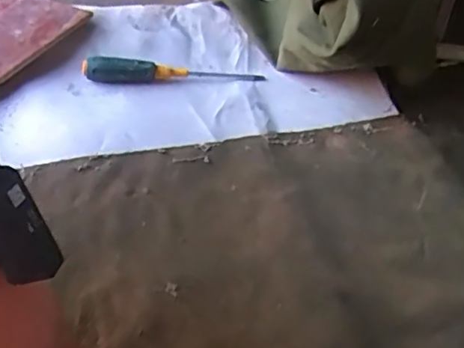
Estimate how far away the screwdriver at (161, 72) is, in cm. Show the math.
Edges: (81, 66), (263, 80)
Physical span parallel to the image plane ≈ 23.2 cm
Span in pixels = √((263 − 81)² + (80 − 66)²) = 183 px
Focal length ≈ 580 px
Depth = focal length × physical span ÷ span in pixels = 580 × 23.2 ÷ 183 = 73.5 cm
